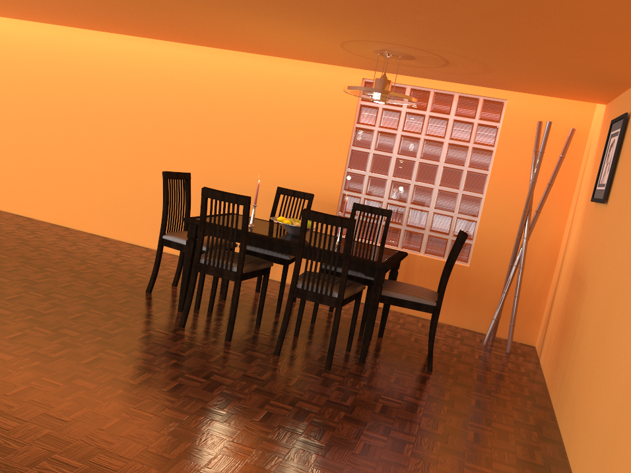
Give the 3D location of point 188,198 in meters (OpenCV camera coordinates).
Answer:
(-0.86, -0.26, 3.97)

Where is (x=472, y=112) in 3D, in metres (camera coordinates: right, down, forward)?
(1.16, -0.91, 4.31)

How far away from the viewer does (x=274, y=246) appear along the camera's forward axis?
131 inches

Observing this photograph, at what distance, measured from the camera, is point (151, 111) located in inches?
199

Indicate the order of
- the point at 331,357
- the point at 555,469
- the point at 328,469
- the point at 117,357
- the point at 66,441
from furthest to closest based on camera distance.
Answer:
the point at 331,357 → the point at 117,357 → the point at 555,469 → the point at 328,469 → the point at 66,441

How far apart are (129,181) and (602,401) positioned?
416cm

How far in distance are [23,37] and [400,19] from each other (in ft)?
13.9

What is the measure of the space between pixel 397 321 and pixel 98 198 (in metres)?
2.90

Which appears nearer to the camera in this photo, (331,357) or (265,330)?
(331,357)

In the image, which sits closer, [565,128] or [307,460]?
[307,460]

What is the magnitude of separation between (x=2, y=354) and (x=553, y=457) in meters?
2.41

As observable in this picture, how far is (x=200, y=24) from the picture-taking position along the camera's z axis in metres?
3.51

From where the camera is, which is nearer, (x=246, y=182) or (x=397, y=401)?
(x=397, y=401)

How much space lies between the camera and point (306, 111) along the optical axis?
4657 millimetres

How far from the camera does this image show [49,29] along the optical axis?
527 cm

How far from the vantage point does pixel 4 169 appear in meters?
5.54

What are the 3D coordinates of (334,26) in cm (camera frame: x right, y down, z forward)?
(10, -104, 291)

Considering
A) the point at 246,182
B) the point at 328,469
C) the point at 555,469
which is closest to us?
the point at 328,469

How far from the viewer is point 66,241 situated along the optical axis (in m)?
4.83

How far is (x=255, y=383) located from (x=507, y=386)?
4.95 ft

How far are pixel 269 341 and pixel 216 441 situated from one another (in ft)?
3.95

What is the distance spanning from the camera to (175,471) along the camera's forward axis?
6.20ft

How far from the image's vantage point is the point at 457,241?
3.48 metres
